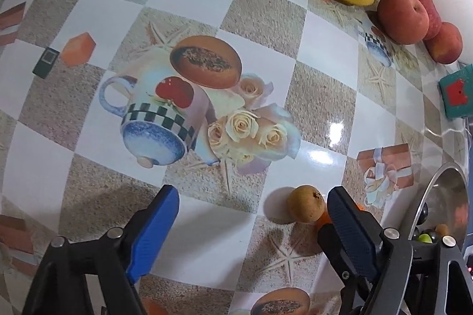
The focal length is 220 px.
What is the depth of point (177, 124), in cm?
13.9
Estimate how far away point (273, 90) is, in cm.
16.4
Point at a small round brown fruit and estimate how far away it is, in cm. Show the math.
Position in the image: (306, 205)
Opposite edges: (289, 212), (322, 196)
Apparent size = √((322 − 289)² + (212 − 196)²) = 37 px
Real size ≈ 2.4 cm
Depth = focal length × real size ÷ apparent size = 220 × 2.4 ÷ 37 = 14.3 cm
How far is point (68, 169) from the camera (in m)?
0.109
